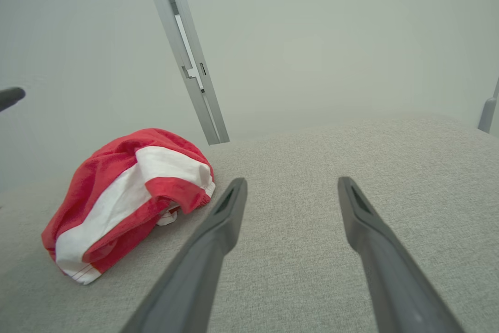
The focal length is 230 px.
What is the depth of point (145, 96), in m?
0.698
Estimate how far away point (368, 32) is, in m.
0.651
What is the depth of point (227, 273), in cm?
21.3
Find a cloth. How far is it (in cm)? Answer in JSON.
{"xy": [149, 171], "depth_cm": 22.2}
